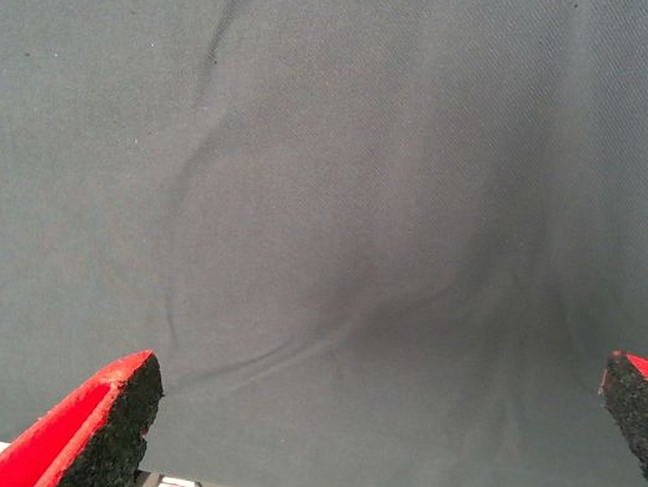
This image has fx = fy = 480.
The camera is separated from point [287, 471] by 23.8 cm.
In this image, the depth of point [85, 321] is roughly 21.8 cm.
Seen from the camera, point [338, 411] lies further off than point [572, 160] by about 4.4 cm.
